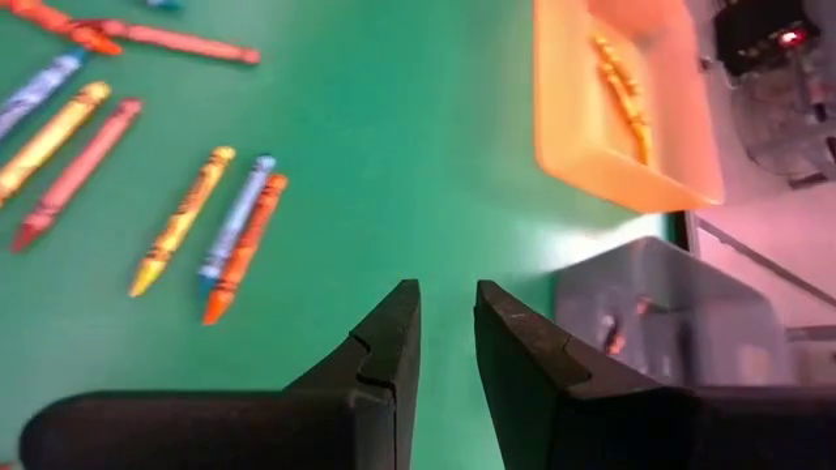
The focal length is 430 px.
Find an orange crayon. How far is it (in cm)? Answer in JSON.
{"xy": [222, 298], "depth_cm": 21.9}
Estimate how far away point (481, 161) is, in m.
0.351
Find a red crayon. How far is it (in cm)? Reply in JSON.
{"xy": [54, 201], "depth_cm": 19.4}
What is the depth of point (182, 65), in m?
0.247
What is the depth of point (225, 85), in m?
0.258
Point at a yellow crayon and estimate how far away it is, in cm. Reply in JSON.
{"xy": [166, 243], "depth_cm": 21.3}
